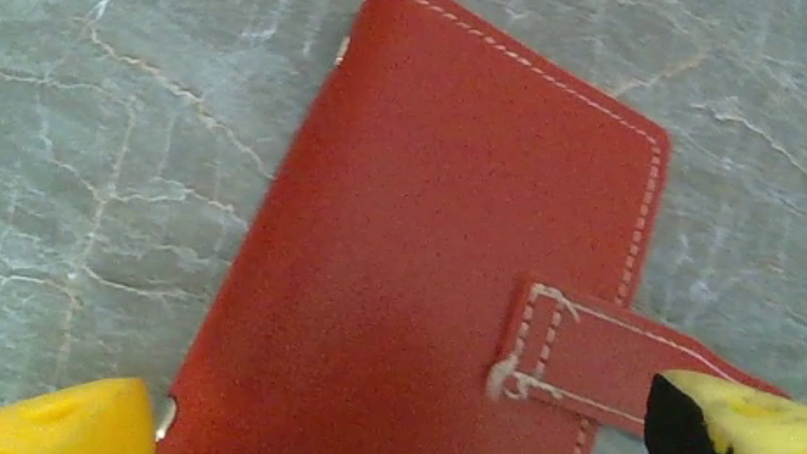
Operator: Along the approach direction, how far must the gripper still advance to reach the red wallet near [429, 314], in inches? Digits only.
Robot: 1.1
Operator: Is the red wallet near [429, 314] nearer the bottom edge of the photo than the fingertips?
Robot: no
